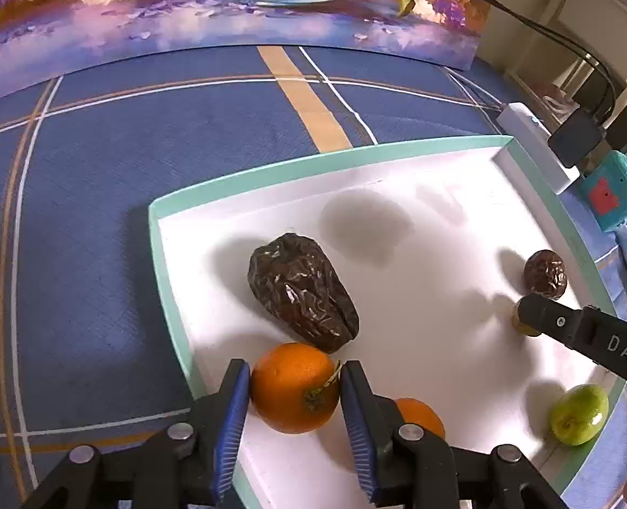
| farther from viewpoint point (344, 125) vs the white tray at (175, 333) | Point (344, 125) |
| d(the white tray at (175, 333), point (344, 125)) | 0.184m |
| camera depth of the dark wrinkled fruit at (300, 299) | 0.132m |
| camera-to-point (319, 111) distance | 0.234m |
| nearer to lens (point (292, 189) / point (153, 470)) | Point (153, 470) |
